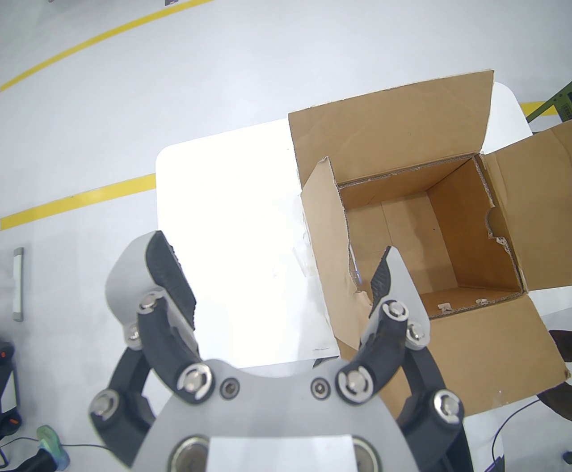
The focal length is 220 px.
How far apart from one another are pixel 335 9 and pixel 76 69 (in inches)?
79.09

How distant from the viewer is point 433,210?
18.63 inches

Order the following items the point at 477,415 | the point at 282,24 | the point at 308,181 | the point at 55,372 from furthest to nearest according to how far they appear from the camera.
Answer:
the point at 282,24 → the point at 55,372 → the point at 477,415 → the point at 308,181

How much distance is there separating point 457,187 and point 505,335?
26.0 centimetres

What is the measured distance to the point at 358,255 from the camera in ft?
1.566

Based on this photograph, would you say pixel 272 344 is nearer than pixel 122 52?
Yes

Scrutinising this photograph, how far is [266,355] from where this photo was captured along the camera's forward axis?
0.472 metres

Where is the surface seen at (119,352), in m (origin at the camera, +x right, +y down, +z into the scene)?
(-0.867, 0.627, 1.115)

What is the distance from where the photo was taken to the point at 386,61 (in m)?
1.230

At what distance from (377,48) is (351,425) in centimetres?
181.8

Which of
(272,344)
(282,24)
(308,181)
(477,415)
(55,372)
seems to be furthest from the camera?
(282,24)

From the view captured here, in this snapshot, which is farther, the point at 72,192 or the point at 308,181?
the point at 72,192

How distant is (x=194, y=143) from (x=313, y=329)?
0.567m

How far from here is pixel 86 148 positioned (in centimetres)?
135.6

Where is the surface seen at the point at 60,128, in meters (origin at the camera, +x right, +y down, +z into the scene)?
(-1.570, -0.789, 1.418)

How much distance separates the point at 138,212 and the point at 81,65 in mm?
1442

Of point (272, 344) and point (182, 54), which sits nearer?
point (272, 344)

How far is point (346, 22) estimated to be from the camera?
4.290 ft

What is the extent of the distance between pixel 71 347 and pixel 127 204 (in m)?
0.895

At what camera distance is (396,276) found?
0.331ft

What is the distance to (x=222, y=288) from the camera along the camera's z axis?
0.508 m

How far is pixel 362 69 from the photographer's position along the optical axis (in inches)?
48.63

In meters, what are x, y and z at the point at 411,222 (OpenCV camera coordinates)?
(0.302, -0.035, 0.475)
